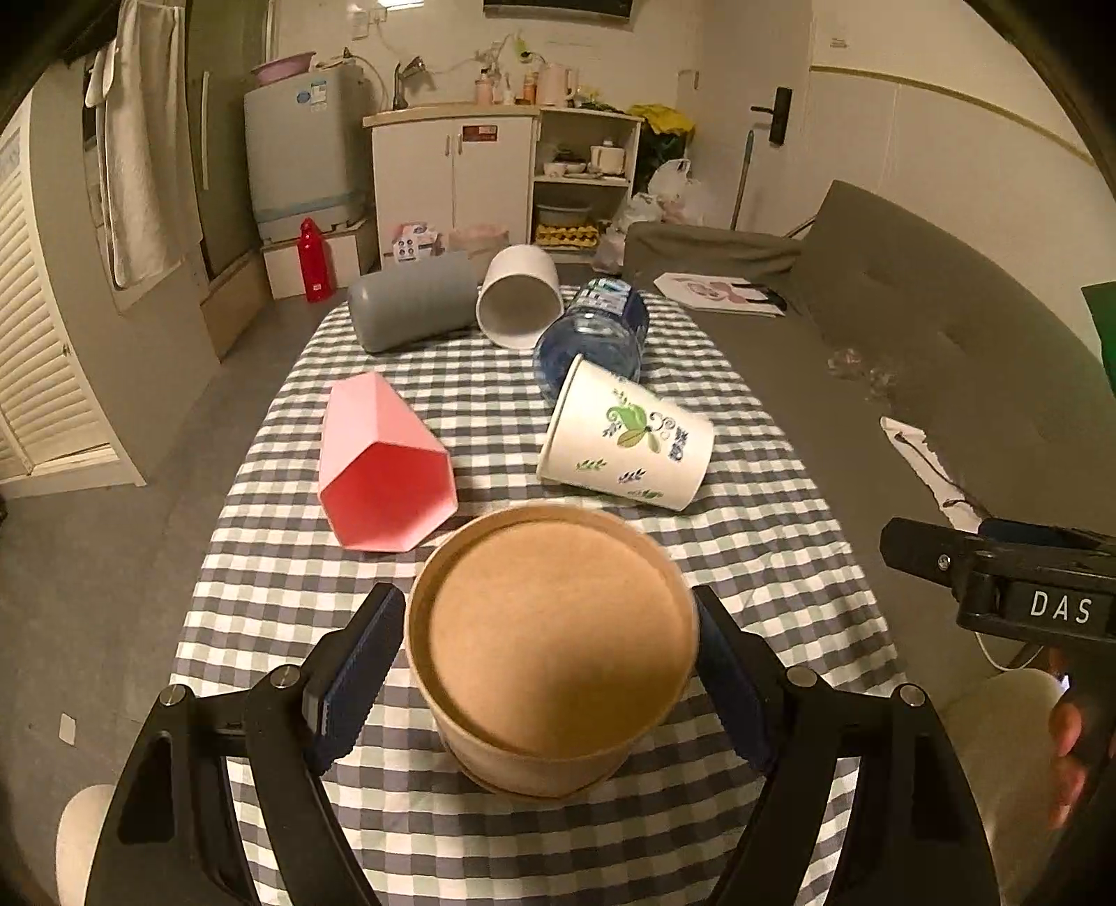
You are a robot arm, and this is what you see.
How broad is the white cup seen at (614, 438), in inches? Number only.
2.2

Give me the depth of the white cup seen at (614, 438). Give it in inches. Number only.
7.9

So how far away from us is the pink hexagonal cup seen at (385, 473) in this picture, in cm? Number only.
18.0

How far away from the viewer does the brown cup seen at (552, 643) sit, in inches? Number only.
4.0

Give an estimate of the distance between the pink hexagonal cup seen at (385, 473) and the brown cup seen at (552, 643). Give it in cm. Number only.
11.3

